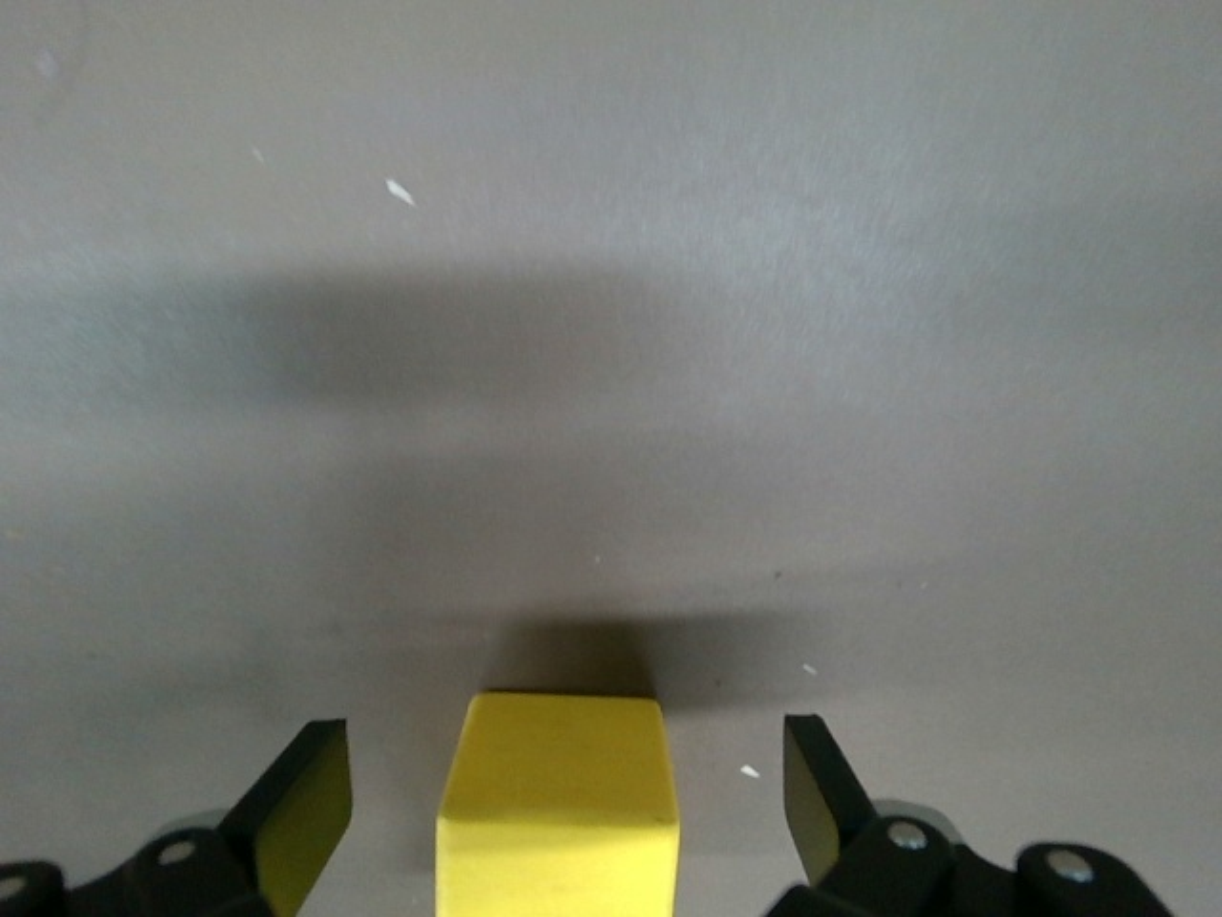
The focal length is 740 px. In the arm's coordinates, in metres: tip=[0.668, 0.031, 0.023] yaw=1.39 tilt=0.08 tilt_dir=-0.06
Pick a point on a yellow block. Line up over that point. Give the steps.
Yellow block: pixel (558, 805)
Spot straight below the gripper: (571, 673)
Offset right in the picture ≈ -0.001 m
Offset up in the picture ≈ -0.008 m
Picture right, in the arm's axes = (cos(yaw), sin(yaw)) = (cos(1.39), sin(1.39)) = (0.180, 0.984)
Picture up, in the arm's axes = (-sin(yaw), cos(yaw)) = (-0.984, 0.180)
Move = offset right × picture right + offset up × picture up = -0.001 × (0.180, 0.984) + (-0.008) × (-0.984, 0.180) = (0.008, -0.002) m
Target = tip + move = (0.668, 0.031) + (0.008, -0.002) = (0.676, 0.029) m
Length of the move = √(0.008² + (-0.002)²) = 0.008 m
Lined up already (within 0.02 m)? 0.008 < 0.02, so yes
